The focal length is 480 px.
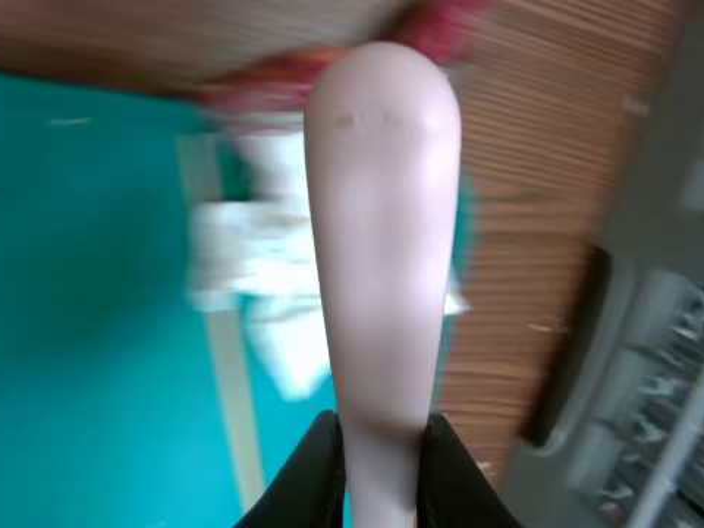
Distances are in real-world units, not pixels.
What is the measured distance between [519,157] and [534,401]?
7.24 inches

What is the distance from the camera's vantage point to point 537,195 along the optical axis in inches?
11.34

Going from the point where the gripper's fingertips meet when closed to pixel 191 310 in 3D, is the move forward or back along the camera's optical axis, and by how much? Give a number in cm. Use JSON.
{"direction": "forward", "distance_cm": 15.9}

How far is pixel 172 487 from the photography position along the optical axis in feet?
0.939

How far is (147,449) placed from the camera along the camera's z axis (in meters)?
0.273

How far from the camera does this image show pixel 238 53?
22.1 cm

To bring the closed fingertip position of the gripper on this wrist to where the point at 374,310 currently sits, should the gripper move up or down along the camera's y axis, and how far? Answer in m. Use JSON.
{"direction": "up", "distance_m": 0.027}

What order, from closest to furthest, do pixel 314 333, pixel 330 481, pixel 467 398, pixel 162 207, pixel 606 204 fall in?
1. pixel 330 481
2. pixel 162 207
3. pixel 314 333
4. pixel 606 204
5. pixel 467 398

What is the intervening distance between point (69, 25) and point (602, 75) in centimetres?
27.4

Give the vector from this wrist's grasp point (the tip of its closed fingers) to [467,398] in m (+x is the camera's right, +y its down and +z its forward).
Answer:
(0.076, 0.060, 0.233)

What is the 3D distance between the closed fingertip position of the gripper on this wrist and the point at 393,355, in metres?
0.028

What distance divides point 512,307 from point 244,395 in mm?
179

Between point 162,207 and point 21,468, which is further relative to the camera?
point 21,468

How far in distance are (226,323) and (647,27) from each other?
297mm

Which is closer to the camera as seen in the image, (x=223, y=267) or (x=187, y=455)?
(x=223, y=267)

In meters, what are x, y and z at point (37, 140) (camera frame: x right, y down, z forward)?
(-0.134, -0.053, 0.211)

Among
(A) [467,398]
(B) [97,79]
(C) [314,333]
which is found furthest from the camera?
(A) [467,398]

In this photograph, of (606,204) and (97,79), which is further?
(606,204)

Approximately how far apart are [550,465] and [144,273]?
11.38 inches

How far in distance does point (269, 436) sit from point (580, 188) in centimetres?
24.8

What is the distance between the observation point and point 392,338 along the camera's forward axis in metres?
0.074

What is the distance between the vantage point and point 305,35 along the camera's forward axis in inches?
8.88

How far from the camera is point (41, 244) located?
0.739 ft

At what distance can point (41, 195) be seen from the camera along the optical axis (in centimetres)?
21.9

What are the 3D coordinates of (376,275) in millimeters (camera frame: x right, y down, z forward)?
(4, 2, 70)

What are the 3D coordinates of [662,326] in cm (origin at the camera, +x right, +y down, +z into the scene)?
(17.9, 3.6, 26.2)

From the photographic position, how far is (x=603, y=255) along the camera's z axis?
0.305 meters
